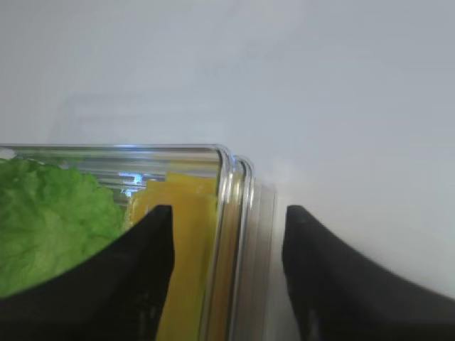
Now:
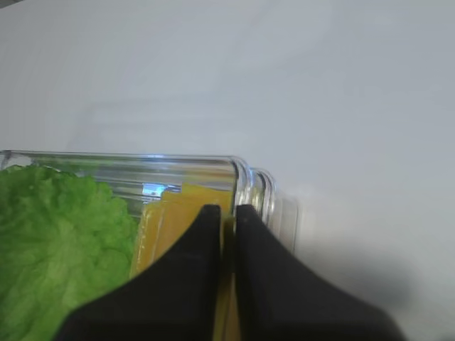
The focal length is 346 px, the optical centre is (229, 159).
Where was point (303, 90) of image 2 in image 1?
[278, 84]
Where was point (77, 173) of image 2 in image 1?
[61, 165]
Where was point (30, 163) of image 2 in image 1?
[13, 155]
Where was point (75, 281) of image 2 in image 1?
[63, 269]
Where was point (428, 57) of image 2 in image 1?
[388, 54]
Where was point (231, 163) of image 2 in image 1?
[216, 150]
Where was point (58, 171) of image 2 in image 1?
[42, 164]
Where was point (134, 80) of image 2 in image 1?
[115, 75]
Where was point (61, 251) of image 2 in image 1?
[48, 240]
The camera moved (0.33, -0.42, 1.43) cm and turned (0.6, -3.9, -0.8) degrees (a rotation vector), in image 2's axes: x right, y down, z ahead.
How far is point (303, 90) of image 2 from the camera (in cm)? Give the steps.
Same point in image 1: (278, 84)
Lens distortion: small
With the camera's turn undone = (278, 84) rotated by (-0.6, 3.9, 0.8) degrees = (303, 88)
Shift in y = 88 - 90 = -2 px, too small to triangulate
Estimated depth: about 20.6 cm
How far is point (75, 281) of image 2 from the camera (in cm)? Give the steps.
Same point in image 1: (63, 269)
Lens distortion: small
With the camera's turn undone = (63, 269) rotated by (-0.6, 3.9, 0.8) degrees = (89, 268)
Shift in x = 89 - 75 = 14 px
Pixels from centre = 89 - 229 = -140 px
Depth = (focal length * move right - pixels from centre * move ahead) / shift = (346 * 0.33 - (-140) * 1.43) / 14 = (114.18 - (-200.2)) / 14 = 314.38 / 14 = 22.5 cm
